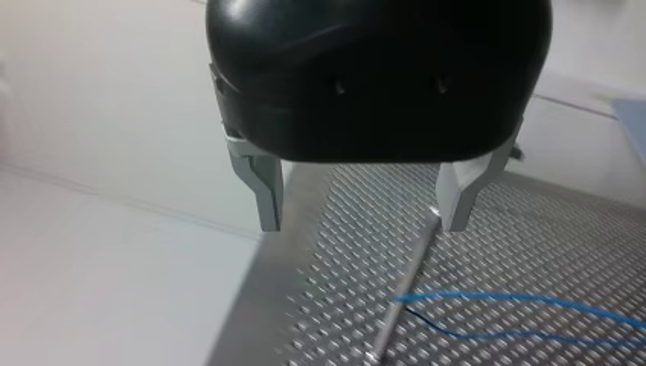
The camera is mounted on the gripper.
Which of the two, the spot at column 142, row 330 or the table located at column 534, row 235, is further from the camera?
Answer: the spot at column 142, row 330
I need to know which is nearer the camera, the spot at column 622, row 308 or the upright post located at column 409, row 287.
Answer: the upright post located at column 409, row 287
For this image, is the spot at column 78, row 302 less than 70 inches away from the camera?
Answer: yes
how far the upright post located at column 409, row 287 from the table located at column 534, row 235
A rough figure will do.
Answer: 14 inches
